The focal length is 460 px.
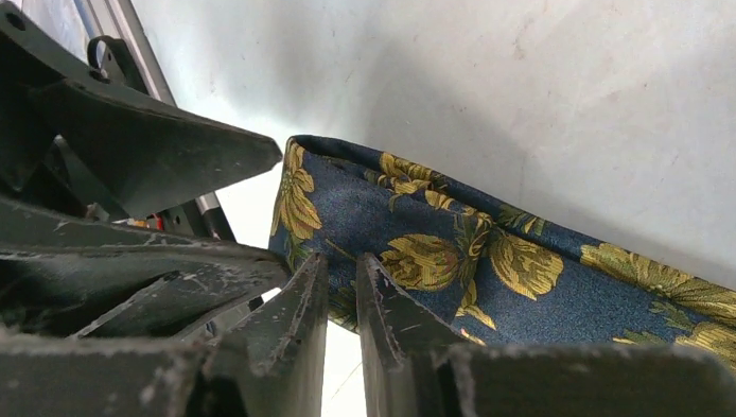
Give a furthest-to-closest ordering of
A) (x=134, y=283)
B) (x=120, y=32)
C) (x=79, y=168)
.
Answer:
1. (x=120, y=32)
2. (x=79, y=168)
3. (x=134, y=283)

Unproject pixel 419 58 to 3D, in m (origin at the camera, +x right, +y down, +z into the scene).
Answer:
(0.018, -0.054, 0.167)

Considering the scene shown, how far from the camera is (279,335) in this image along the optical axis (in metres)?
0.081

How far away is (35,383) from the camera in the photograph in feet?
0.103

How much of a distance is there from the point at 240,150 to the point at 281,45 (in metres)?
0.056

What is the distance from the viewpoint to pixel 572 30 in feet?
0.431

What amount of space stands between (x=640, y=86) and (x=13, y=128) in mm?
204

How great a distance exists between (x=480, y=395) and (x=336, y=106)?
7.05 inches

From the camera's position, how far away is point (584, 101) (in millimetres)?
134

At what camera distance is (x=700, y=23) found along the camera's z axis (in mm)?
113

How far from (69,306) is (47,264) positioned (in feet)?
0.064

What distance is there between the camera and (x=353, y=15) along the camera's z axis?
18.2cm

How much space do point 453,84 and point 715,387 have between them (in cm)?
13.8

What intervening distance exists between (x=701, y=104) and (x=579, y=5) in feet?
0.134

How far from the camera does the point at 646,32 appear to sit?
12.0 centimetres

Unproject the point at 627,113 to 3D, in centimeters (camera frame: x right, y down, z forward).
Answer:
(7.0, -2.6, 12.7)

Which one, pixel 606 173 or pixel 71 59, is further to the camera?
pixel 71 59

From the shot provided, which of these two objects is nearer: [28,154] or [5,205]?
[5,205]

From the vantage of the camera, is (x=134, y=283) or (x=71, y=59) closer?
(x=134, y=283)

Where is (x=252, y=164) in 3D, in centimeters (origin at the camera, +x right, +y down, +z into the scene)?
(-5.3, -2.0, 20.7)

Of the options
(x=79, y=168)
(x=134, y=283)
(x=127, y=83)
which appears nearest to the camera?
(x=134, y=283)

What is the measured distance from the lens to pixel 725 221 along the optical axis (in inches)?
4.66

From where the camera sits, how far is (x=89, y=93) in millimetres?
170
